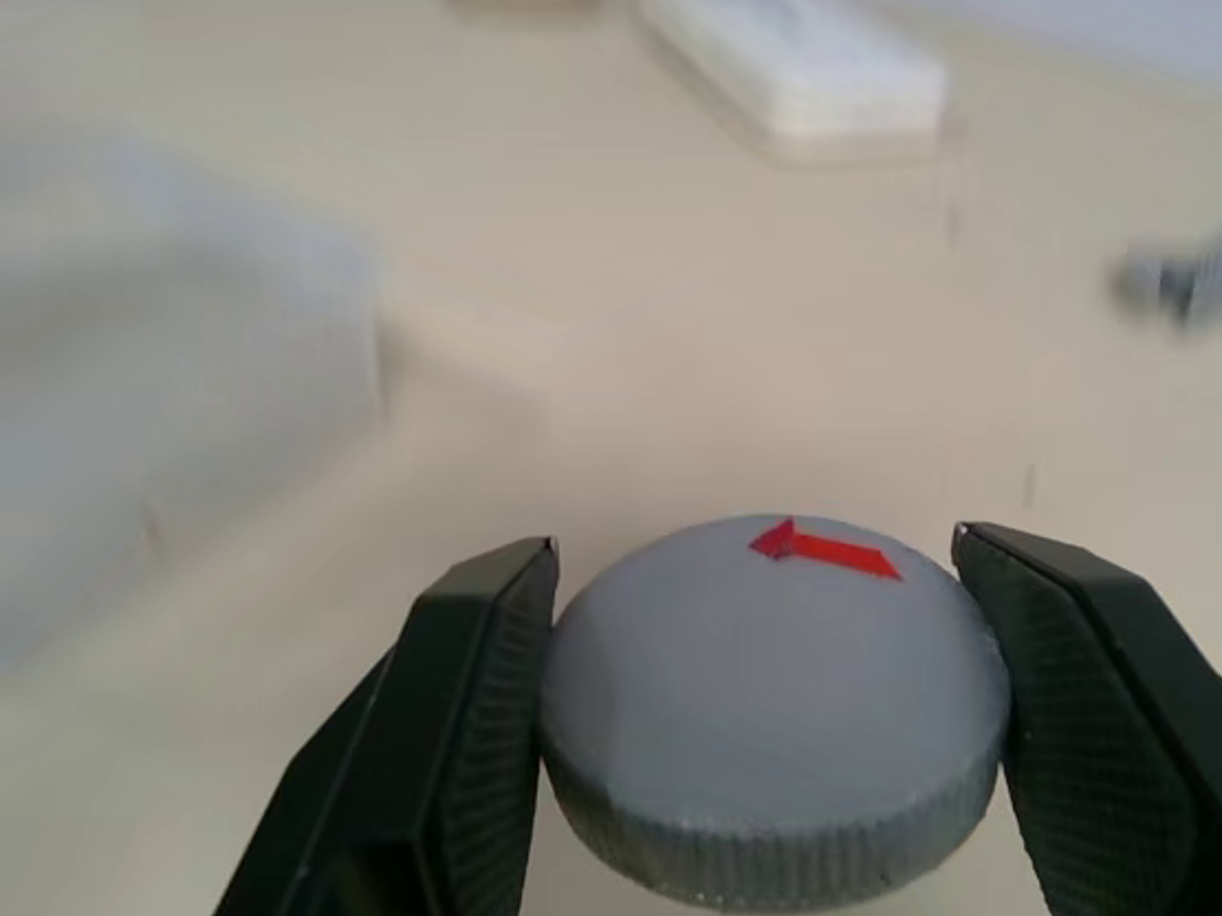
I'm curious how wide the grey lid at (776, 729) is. 4.3 centimeters.
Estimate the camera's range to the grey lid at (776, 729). 7.5 centimeters.
